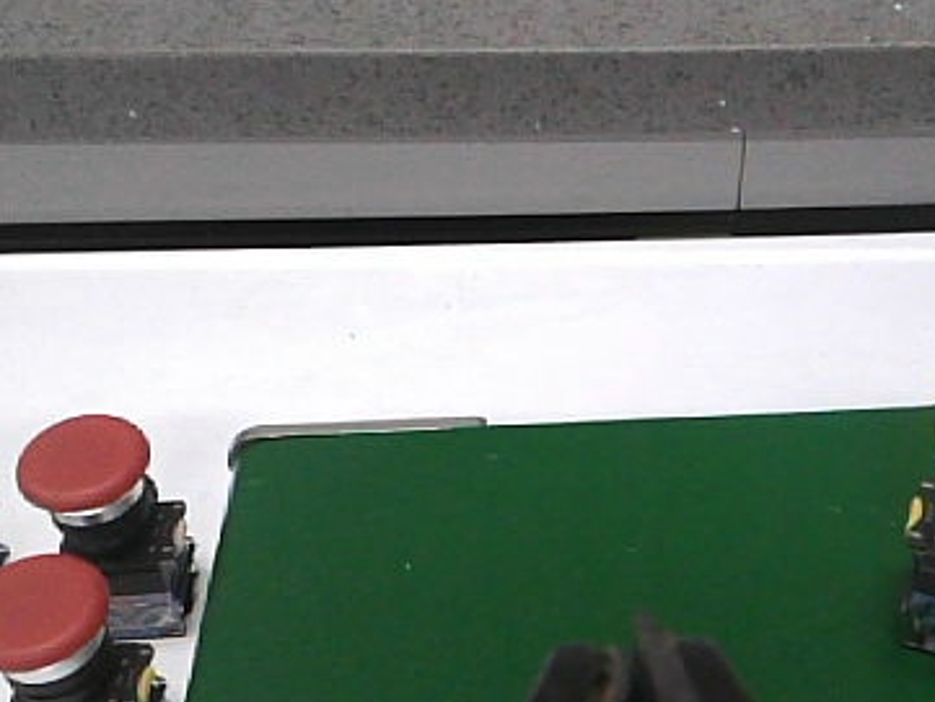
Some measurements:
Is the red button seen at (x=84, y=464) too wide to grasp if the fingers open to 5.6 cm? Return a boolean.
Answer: false
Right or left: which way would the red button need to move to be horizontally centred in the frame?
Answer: right
